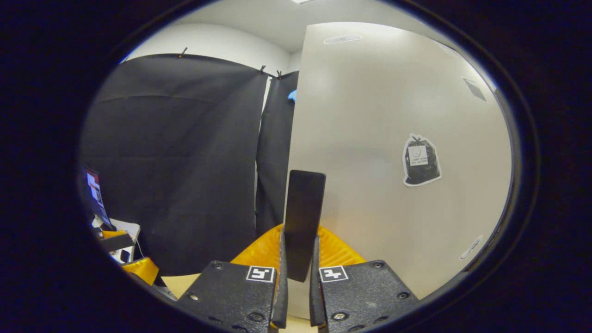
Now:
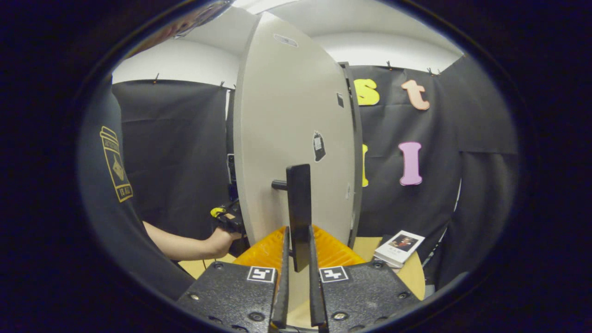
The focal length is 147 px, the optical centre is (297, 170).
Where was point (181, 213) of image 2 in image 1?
[189, 212]
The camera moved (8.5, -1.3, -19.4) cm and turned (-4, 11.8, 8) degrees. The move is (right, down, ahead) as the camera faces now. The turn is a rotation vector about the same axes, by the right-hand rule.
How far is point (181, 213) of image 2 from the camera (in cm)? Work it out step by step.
Match in image 1: (189, 212)
Lens distortion: too large to triangulate
Depth by eye ≈ 70.1 cm
